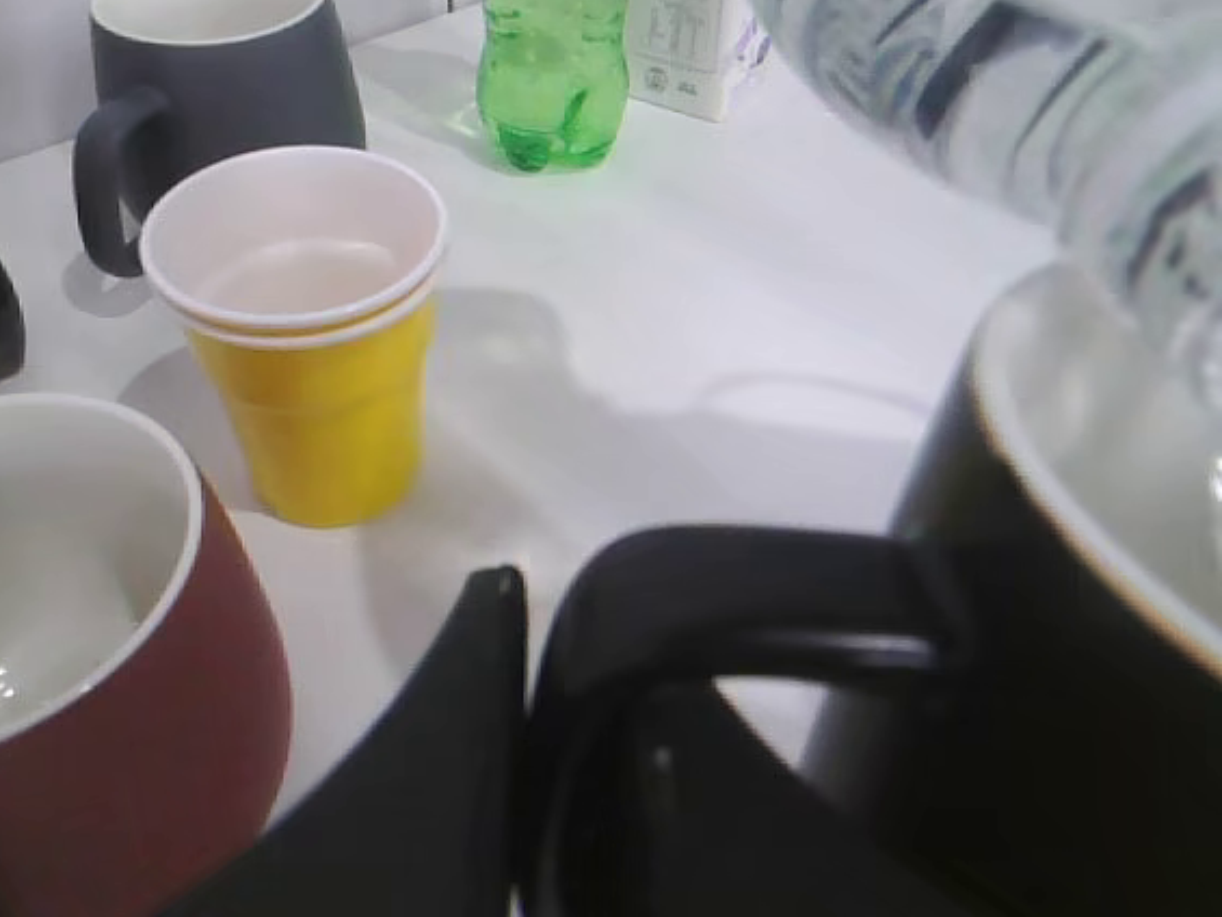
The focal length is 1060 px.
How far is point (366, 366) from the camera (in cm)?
24.8
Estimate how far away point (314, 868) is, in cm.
6.5
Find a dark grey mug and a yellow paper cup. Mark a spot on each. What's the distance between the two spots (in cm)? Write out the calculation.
Dark grey mug: pixel (217, 83), depth: about 34.5 cm
Yellow paper cup: pixel (303, 336), depth: about 23.5 cm
Difference across the image: about 9.9 cm
Depth difference = 34.5 - 23.5 = 11.0 cm
Straight-line distance = sqrt(difference across the image^2 + depth difference^2) = sqrt(9.9^2 + 11.0^2) = 14.8 cm
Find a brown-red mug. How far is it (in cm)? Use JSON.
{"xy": [24, 658], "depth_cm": 23.9}
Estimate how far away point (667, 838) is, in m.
0.069
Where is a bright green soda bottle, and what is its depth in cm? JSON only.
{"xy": [552, 9], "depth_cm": 39.9}
